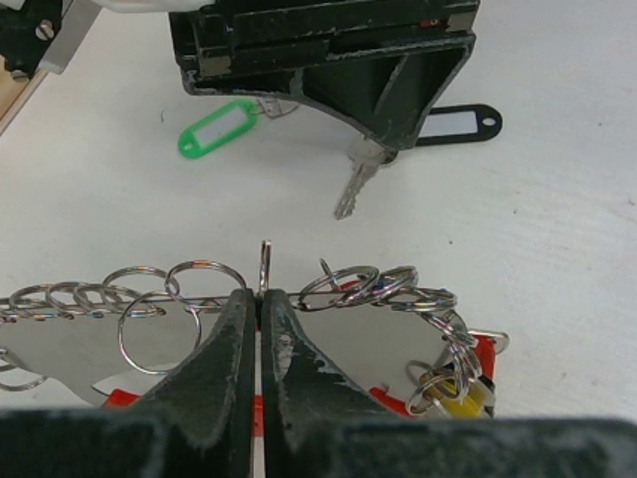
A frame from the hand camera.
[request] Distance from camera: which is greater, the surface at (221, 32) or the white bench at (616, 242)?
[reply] white bench at (616, 242)
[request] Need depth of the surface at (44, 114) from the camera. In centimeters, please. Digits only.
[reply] 35.3
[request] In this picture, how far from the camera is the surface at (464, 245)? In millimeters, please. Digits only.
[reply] 253
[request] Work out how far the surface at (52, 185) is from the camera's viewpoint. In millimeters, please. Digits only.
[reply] 320
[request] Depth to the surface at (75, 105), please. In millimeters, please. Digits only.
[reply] 351
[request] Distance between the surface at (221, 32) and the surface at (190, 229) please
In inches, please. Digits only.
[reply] 5.5
